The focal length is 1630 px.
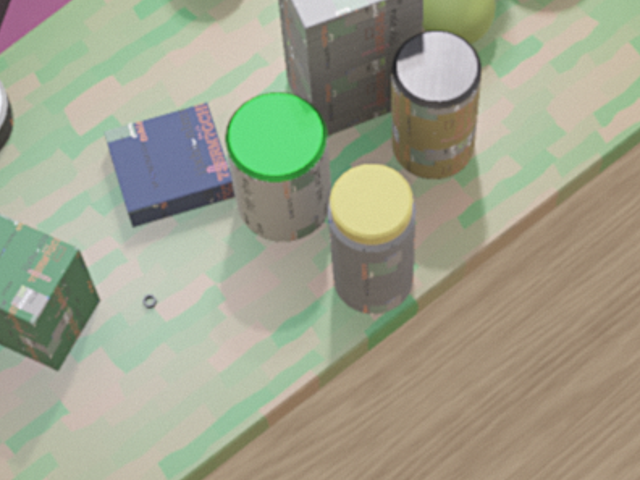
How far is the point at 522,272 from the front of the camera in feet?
6.56

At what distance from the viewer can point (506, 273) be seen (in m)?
2.00

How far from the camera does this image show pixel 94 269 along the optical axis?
1.26m

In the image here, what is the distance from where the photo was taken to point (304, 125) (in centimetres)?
118.0

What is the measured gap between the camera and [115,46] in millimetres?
1343

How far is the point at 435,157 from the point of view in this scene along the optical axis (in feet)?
4.07
